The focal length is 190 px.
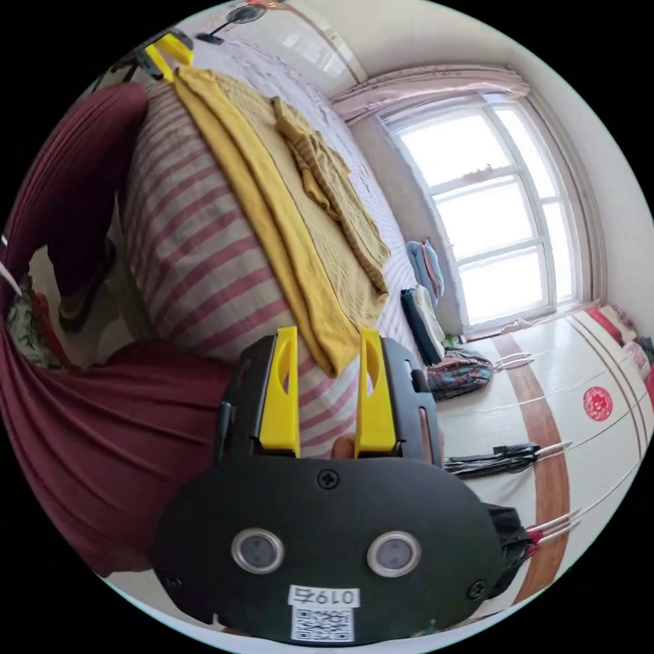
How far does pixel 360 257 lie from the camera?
0.58 m

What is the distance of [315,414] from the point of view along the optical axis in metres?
0.32

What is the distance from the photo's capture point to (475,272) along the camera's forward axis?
8.231ft

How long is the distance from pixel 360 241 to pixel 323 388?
0.54 m

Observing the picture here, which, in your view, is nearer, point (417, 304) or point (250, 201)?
point (250, 201)

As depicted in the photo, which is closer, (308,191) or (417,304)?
(308,191)

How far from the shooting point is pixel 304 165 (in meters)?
0.40

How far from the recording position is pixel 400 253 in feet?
5.19

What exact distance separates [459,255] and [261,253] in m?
3.34

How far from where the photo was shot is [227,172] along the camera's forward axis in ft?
0.66

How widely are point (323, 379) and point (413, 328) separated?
0.94m

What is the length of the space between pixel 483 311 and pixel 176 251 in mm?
3819

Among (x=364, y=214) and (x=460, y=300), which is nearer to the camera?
(x=364, y=214)

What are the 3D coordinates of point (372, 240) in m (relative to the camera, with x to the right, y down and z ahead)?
(0.194, -0.399, 0.775)

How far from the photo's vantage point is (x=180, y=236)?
21.1 centimetres

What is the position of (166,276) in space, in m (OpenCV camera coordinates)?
(-0.253, -0.083, 0.225)

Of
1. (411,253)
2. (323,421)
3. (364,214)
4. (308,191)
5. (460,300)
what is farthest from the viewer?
(460,300)

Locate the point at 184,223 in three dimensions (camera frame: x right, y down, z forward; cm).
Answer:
(-21.5, -15.9, 20.8)

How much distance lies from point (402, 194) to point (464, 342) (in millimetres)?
2480

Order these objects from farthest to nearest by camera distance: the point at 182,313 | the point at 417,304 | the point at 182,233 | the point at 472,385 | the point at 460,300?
the point at 460,300, the point at 472,385, the point at 417,304, the point at 182,313, the point at 182,233

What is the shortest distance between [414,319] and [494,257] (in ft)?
8.99

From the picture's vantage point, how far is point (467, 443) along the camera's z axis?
1290 millimetres

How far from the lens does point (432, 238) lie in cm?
238.2
